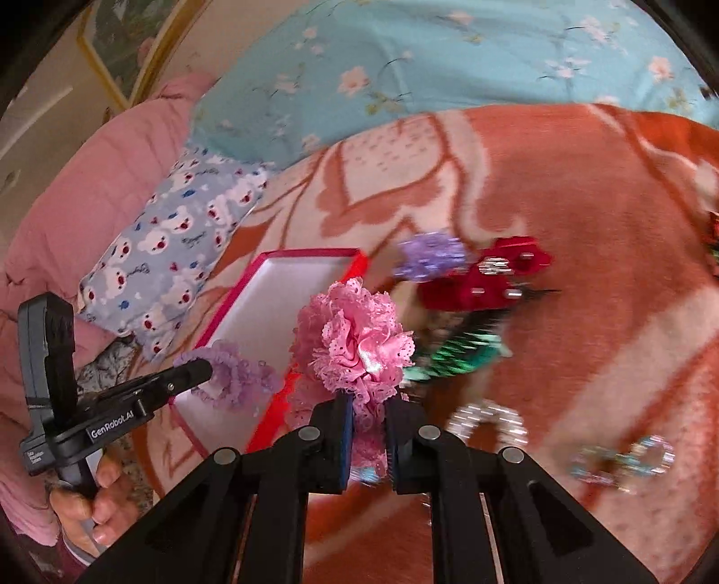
need distance the red bow clip near (487, 279) to the box near (305, 257)
[mm]
~253 millimetres.
Roughly how far is the blanket near (584, 201) from the surface at (352, 173) in the actual scene (mm)?
~376 millimetres.
How much is the distance from the surface at (511, 442) to the surface at (578, 188) (mm)?
~276 millimetres.
What's the depth to the box near (305, 257) (mm)?
~377 millimetres.
How far is the surface at (511, 442) from where the picture was taken (mm)?
~136 millimetres.
Quick one: depth of the surface at (433, 279) (mm)?
~237 millimetres.
